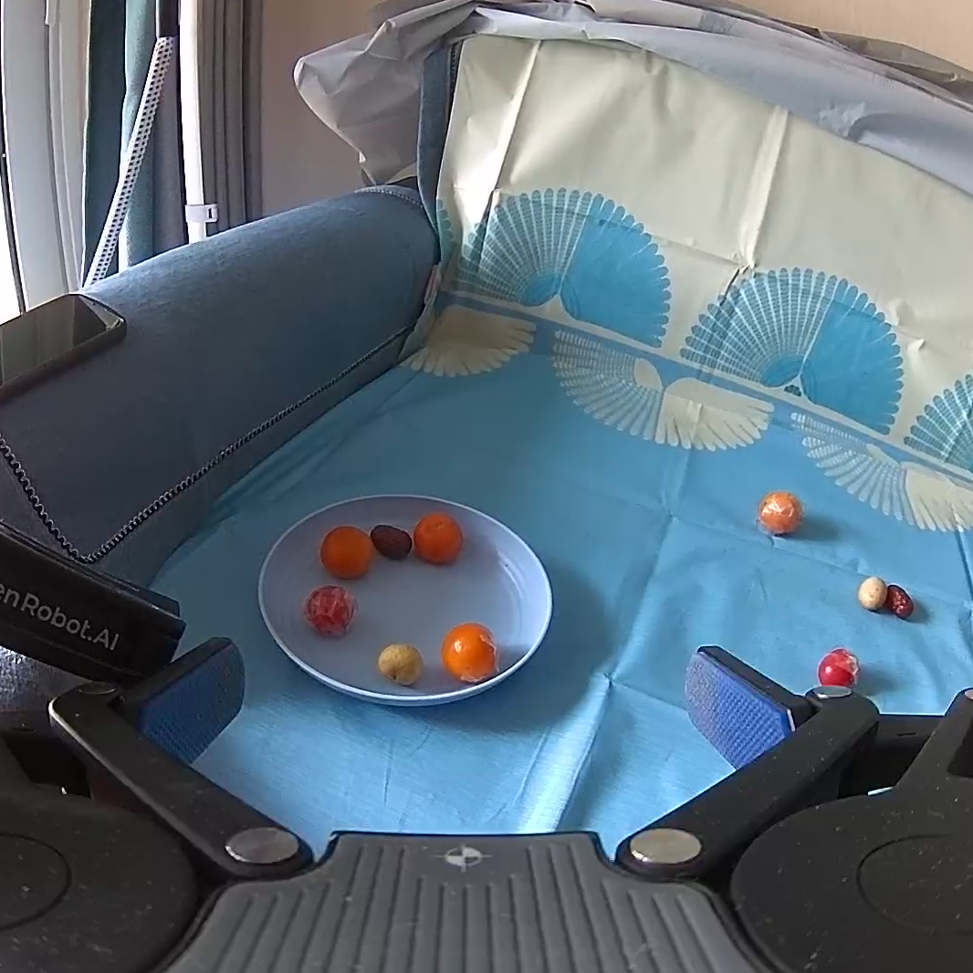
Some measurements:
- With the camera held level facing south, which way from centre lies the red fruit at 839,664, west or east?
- west
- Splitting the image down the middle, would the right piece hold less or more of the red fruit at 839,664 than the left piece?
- more
